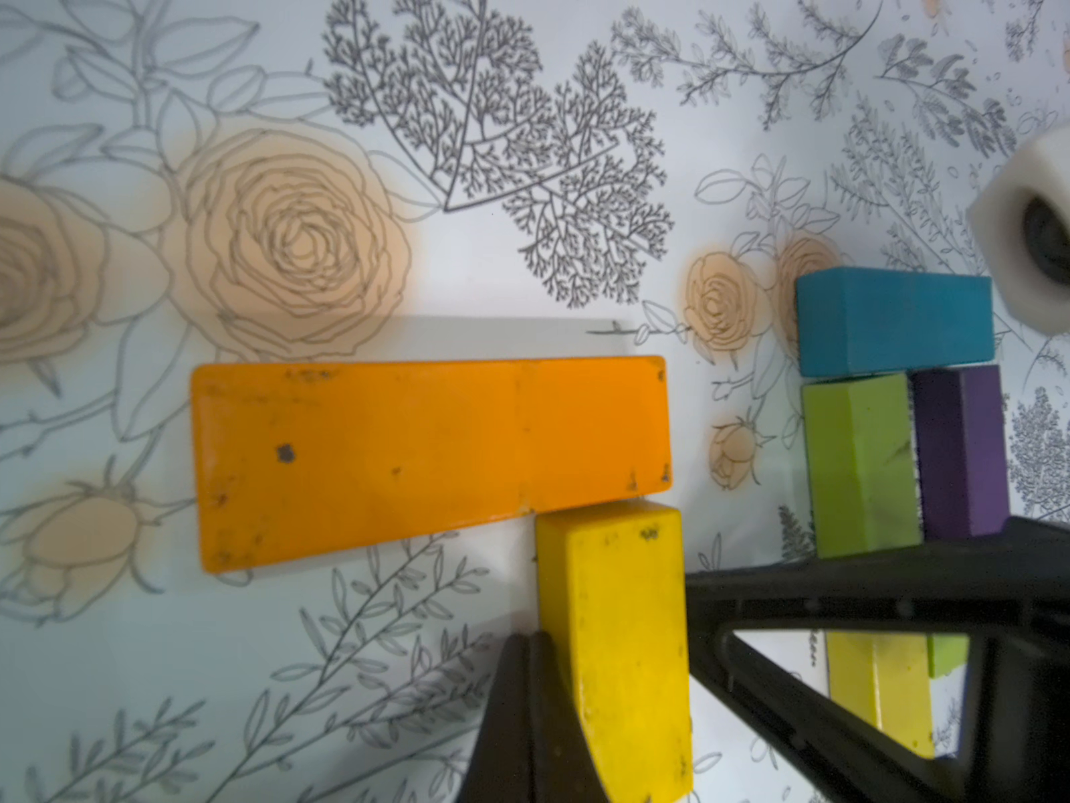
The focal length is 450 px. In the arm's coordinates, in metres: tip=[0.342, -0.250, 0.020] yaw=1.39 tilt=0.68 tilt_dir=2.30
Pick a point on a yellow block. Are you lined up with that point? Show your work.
Yellow block: pixel (610, 553)
Spot straight below the gripper: (515, 648)
Error right in the picture ≈ 0.015 m
Error up in the picture ≈ 0.020 m
Picture right, in the arm's axes = (cos(yaw), sin(yaw)) = (cos(1.39), sin(1.39)) = (0.180, 0.984)
Picture up, in the arm's axes = (-sin(yaw), cos(yaw)) = (-0.984, 0.180)
Move = error right · picture right + error up · picture up = 0.015 · (0.180, 0.984) + 0.020 · (-0.984, 0.180) = (-0.017, 0.018) m
Goal = tip + move = (0.342, -0.250) + (-0.017, 0.018) = (0.325, -0.232) m
Distance to move = √((-0.017)² + 0.018²) = 0.025 m
Lined up (within 0.02 m)? 0.025 ≥ 0.02, so no
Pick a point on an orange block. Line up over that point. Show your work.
Orange block: pixel (343, 456)
Spot straight below the gripper: (515, 648)
Error right in the picture ≈ -0.037 m
Error up in the picture ≈ 0.041 m
Picture right, in the arm's axes = (cos(yaw), sin(yaw)) = (cos(1.39), sin(1.39)) = (0.180, 0.984)
Picture up, in the arm's axes = (-sin(yaw), cos(yaw)) = (-0.984, 0.180)
Move = error right · picture right + error up · picture up = -0.037 · (0.180, 0.984) + 0.041 · (-0.984, 0.180) = (-0.047, -0.029) m
Goal = tip + move = (0.342, -0.250) + (-0.047, -0.029) = (0.295, -0.279) m
Distance to move = √((-0.047)² + (-0.029)²) = 0.055 m
Lined up to begin with (within 0.02 m)? 0.055 ≥ 0.02, so no
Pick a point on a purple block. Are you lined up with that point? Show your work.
Purple block: pixel (953, 394)
Spot straight below the gripper: (515, 648)
Error right in the picture ≈ 0.159 m
Error up in the picture ≈ 0.054 m
Picture right, in the arm's axes = (cos(yaw), sin(yaw)) = (cos(1.39), sin(1.39)) = (0.180, 0.984)
Picture up, in the arm's axes = (-sin(yaw), cos(yaw)) = (-0.984, 0.180)
Move = error right · picture right + error up · picture up = 0.159 · (0.180, 0.984) + 0.054 · (-0.984, 0.180) = (-0.025, 0.166) m
Goal = tip + move = (0.342, -0.250) + (-0.025, 0.166) = (0.317, -0.084) m
Distance to move = √((-0.025)² + 0.166²) = 0.168 m
Lined up (within 0.02 m)? 0.168 ≥ 0.02, so no
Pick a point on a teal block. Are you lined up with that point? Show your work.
Teal block: pixel (878, 322)
Spot straight below the gripper: (515, 648)
Error right in the picture ≈ 0.109 m
Error up in the picture ≈ 0.073 m
Picture right, in the arm's axes = (cos(yaw), sin(yaw)) = (cos(1.39), sin(1.39)) = (0.180, 0.984)
Picture up, in the arm's axes = (-sin(yaw), cos(yaw)) = (-0.984, 0.180)
Move = error right · picture right + error up · picture up = 0.109 · (0.180, 0.984) + 0.073 · (-0.984, 0.180) = (-0.052, 0.120) m
Goal = tip + move = (0.342, -0.250) + (-0.052, 0.120) = (0.290, -0.130) m
Distance to move = √((-0.052)² + 0.120²) = 0.131 m
Lined up (within 0.02 m)? 0.131 ≥ 0.02, so no
